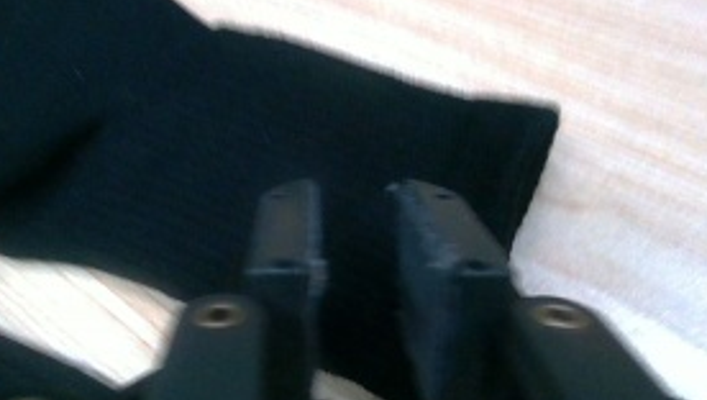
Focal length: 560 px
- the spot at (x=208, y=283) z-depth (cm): 10
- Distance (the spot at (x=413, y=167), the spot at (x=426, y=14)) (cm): 7
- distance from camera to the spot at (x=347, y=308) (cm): 10
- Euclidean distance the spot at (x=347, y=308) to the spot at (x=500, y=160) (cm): 4
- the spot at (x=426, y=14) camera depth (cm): 16
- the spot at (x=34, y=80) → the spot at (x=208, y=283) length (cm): 10
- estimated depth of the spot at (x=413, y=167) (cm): 11
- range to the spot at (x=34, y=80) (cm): 15
